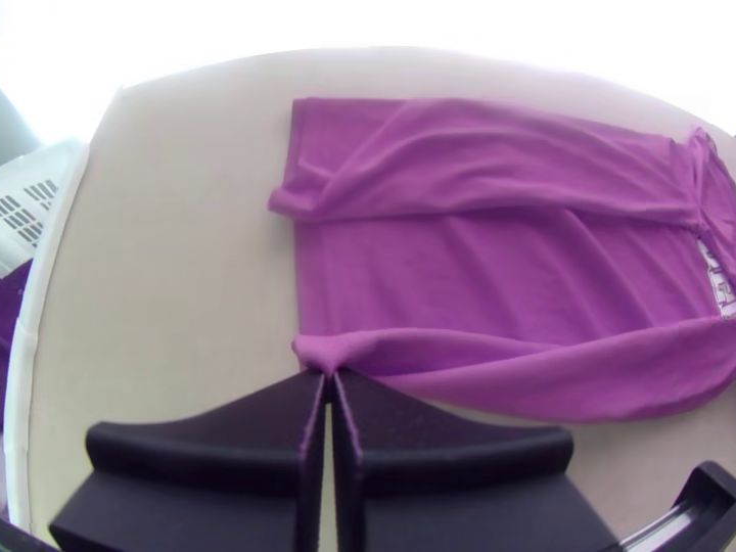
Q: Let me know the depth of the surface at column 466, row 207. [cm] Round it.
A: 24
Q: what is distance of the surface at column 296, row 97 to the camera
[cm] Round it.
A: 30
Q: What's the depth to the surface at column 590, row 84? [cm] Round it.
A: 35
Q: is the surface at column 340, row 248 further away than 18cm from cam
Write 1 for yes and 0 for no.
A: 1
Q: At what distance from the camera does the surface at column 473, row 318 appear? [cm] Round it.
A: 22
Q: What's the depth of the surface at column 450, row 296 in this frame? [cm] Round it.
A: 22
